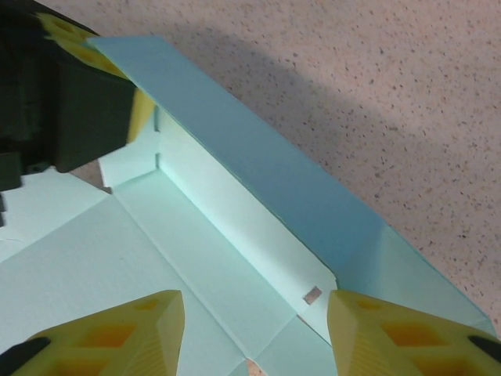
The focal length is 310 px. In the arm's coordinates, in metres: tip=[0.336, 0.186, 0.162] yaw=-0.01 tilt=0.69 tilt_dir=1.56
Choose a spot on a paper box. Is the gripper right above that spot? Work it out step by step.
Paper box: at (218, 213)
Going straight down, the gripper lands at: (256, 282)
Error right in the picture ≈ -0.024 m
Error up in the picture ≈ 0.044 m
Picture right, in the arm's axes = (cos(yaw), sin(yaw)) = (cos(-0.01), sin(-0.01)) = (1.000, -0.010)
Picture up, in the arm's axes = (-sin(yaw), cos(yaw)) = (0.010, 1.000)
Move = error right · picture right + error up · picture up = -0.024 · (1.000, -0.010) + 0.044 · (0.010, 1.000) = (-0.024, 0.044) m
New position = tip + move = (0.336, 0.186) + (-0.024, 0.044) = (0.312, 0.230) m
Length of the move = √((-0.024)² + 0.044²) = 0.050 m
Lined up (within 0.02 m)? 0.050 ≥ 0.02, so no
